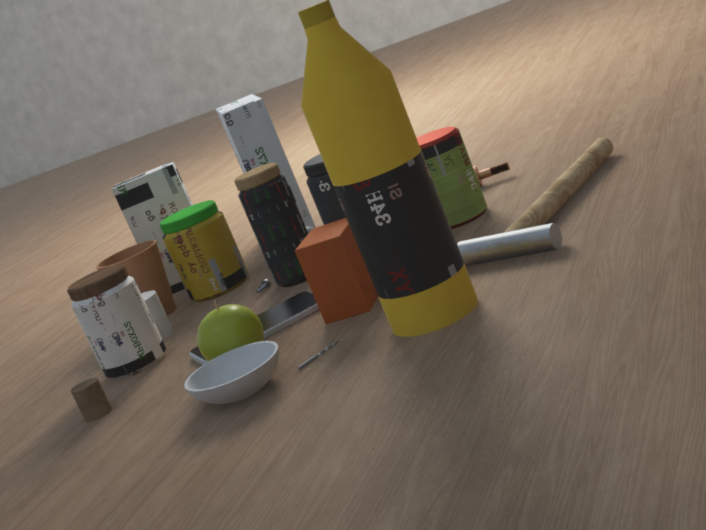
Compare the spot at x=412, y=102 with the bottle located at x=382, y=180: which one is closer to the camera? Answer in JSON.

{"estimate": "bottle located at x=382, y=180"}

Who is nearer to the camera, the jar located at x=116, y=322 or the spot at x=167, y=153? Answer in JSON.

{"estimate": "jar located at x=116, y=322"}

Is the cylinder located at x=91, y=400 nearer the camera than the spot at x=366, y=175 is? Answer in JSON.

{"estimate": false}

